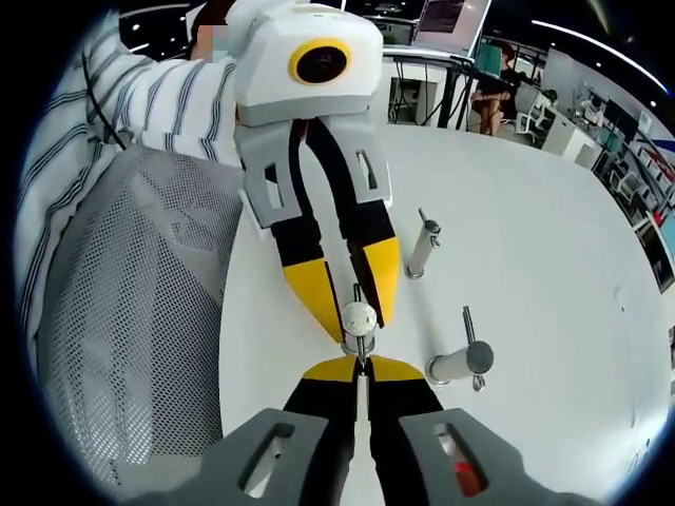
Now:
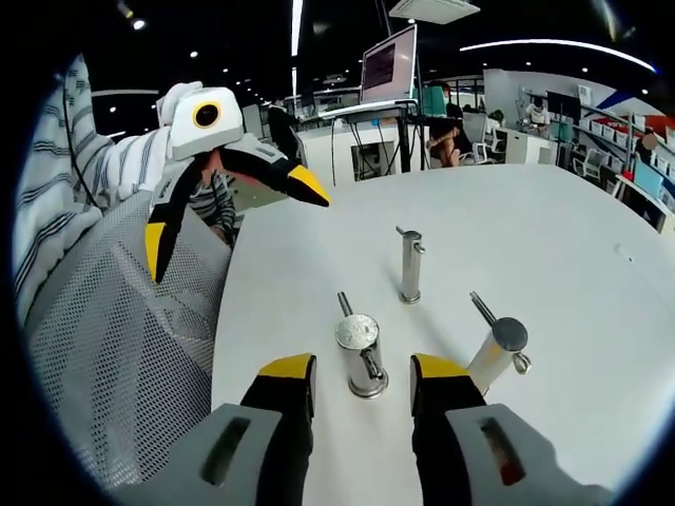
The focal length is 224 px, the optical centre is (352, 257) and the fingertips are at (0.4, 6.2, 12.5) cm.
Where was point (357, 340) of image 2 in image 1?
[357, 327]
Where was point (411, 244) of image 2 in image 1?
[428, 234]
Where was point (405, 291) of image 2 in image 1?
[411, 265]
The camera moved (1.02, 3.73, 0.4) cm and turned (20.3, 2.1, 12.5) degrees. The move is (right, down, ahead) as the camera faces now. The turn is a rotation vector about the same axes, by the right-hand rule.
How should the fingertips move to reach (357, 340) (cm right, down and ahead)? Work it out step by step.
Match in image 1: (357, 327)
Lens distortion: small
Without the rotation = (357, 327) rotated by (-20.3, -2.1, -12.5) degrees = (377, 426)
Shift in y = 426 - 340 = 86 px
Pixels from centre = 426 - 257 = 169 px
Depth = (focal length * move down - pixels from centre * move ahead) / shift = (224 * 3.73 - 169 * 0.4) / 86 = (835.52 - 67.6) / 86 = 767.92 / 86 = 8.9 cm
Right of the camera = (x - centre x) * depth / focal length = (357 - 352) * 8.9 / 224 = 0.2 cm
Down from the camera = (y - centre y) * depth / focal length = (340 - 257) * 8.9 / 224 = 3.3 cm
Offset = (right, down, depth) - fingertips = (0.2, 3.3, 8.9) - (0.4, 6.2, 12.5) = (-0.2, -2.9, -3.6) cm
Between the fingers? no
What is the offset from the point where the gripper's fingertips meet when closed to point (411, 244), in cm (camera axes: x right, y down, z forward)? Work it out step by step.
Match in image 1: (428, 234)
Lens distortion: small
Without the rotation = (428, 234) rotated by (-20.3, -2.1, -12.5) degrees = (422, 298)
Shift in y = 298 - 244 = 54 px
Pixels from centre = 298 - 257 = 41 px
Depth = (focal length * move down - pixels from centre * move ahead) / shift = (224 * 3.73 - 41 * 0.4) / 54 = (835.52 - 16.4) / 54 = 819.12 / 54 = 15.2 cm
Right of the camera: about 4.1 cm
Down from the camera: about -1.0 cm
Offset = (right, down, depth) - fingertips = (4.1, -1.0, 15.2) - (0.4, 6.2, 12.5) = (3.7, -7.2, 2.7) cm
Between the fingers? no
